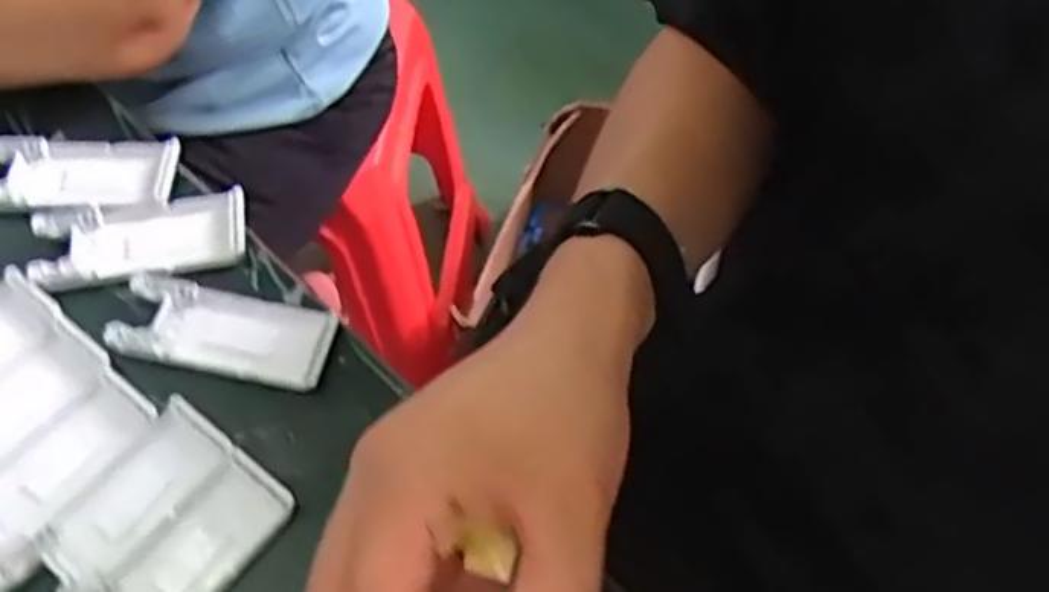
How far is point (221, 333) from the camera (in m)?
0.437
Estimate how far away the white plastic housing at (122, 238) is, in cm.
46.8
